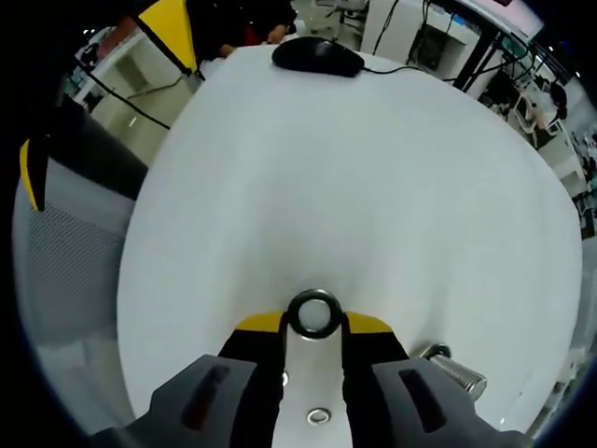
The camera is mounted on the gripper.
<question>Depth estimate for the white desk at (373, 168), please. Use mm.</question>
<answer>around 142 millimeters</answer>
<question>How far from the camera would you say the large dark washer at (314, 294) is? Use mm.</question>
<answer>around 120 millimeters</answer>
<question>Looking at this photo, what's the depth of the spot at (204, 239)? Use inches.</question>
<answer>around 5.2 inches</answer>
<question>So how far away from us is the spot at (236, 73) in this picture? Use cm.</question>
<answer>around 17.7 centimeters</answer>
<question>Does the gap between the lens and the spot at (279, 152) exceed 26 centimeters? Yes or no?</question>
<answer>no</answer>
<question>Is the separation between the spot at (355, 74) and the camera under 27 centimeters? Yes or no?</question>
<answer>yes</answer>
